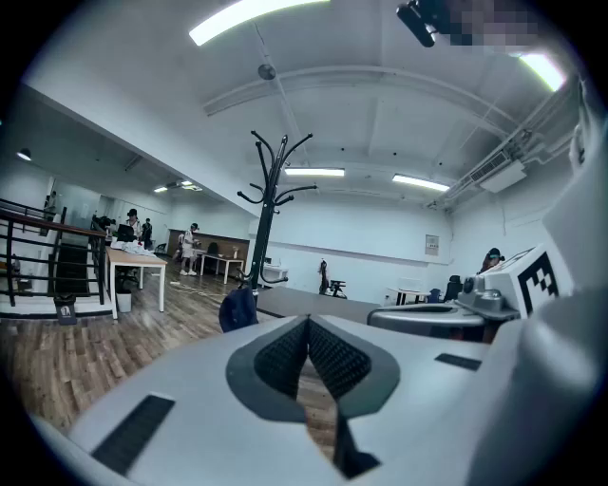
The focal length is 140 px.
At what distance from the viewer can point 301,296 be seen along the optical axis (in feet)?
4.50

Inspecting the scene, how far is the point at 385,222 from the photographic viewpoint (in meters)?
3.41

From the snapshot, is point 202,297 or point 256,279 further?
point 202,297

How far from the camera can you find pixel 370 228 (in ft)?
11.47

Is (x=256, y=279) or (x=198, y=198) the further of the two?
(x=198, y=198)

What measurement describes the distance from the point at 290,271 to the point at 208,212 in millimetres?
3827

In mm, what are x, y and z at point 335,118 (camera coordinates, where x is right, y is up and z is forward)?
(510, 2069, 1901)

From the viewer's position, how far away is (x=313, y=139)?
8.011 ft

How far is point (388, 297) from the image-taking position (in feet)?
10.64

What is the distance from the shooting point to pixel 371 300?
333.6cm

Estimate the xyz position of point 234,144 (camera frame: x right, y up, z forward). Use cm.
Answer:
(-158.8, 220.6, 265.2)

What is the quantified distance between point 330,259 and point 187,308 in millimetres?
3217

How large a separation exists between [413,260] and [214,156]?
16.836 feet

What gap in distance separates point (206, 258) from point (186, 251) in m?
0.93

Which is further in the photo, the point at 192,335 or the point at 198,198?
the point at 198,198

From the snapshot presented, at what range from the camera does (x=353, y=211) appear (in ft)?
11.95

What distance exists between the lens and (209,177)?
2.30 m
